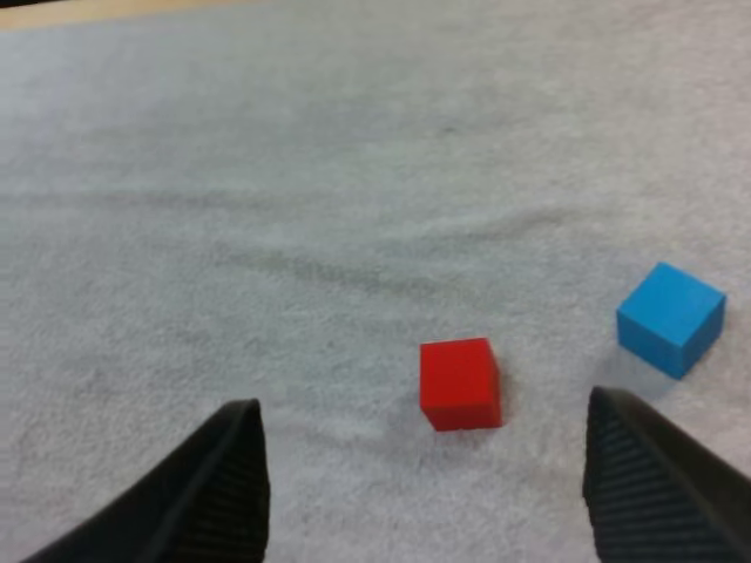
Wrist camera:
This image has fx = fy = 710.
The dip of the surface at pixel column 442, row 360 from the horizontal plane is 4 deg.
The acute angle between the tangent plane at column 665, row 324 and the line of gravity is 86 deg.
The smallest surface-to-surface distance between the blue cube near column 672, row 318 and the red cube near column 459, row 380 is 6.9 cm.
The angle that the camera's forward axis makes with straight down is 37 deg.
